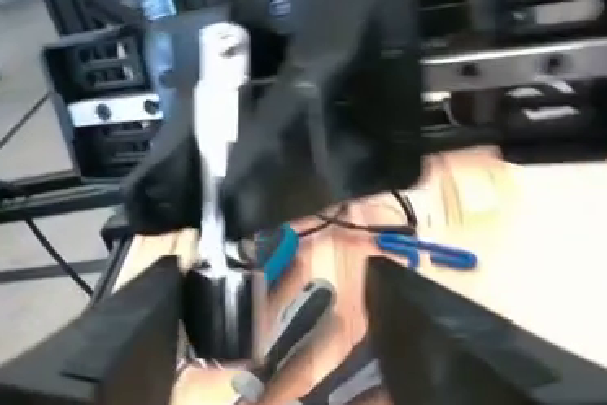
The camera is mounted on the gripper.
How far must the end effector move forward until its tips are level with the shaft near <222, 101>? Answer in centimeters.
2.2 centimeters
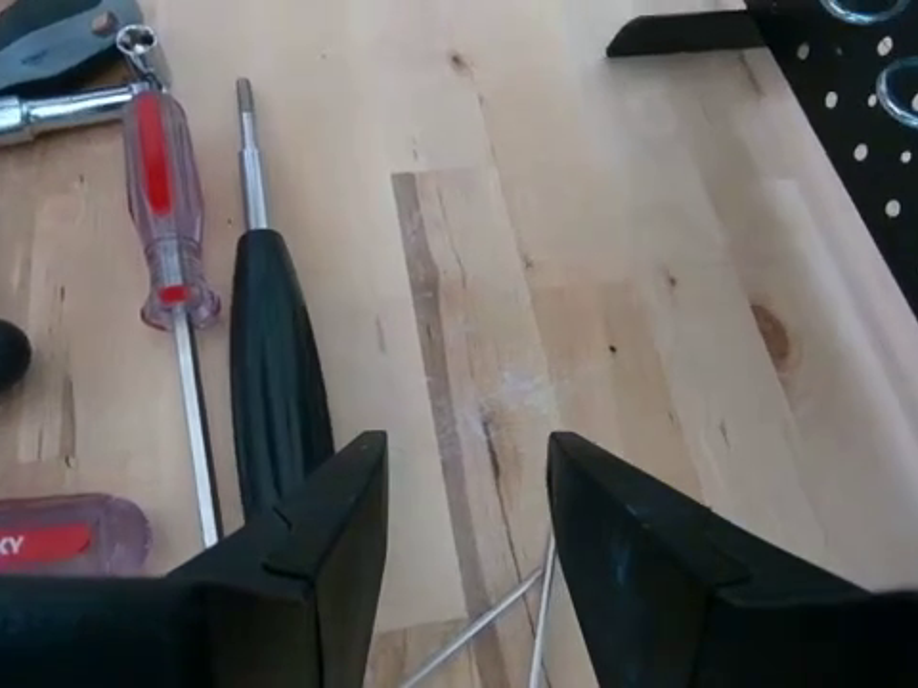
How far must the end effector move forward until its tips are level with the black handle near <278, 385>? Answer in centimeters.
7.3 centimeters
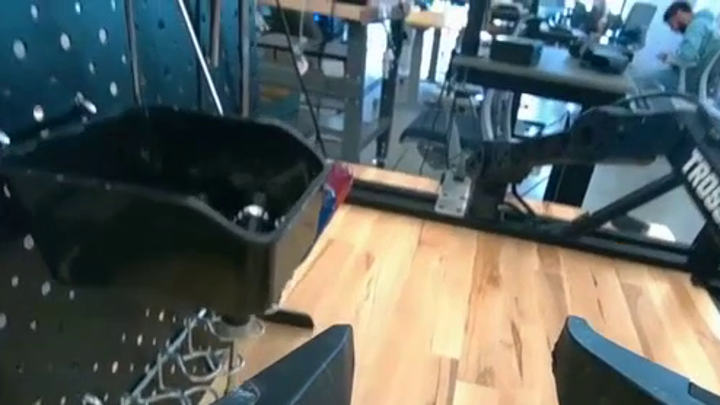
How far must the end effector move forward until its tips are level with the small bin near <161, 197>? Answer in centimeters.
8.0 centimeters
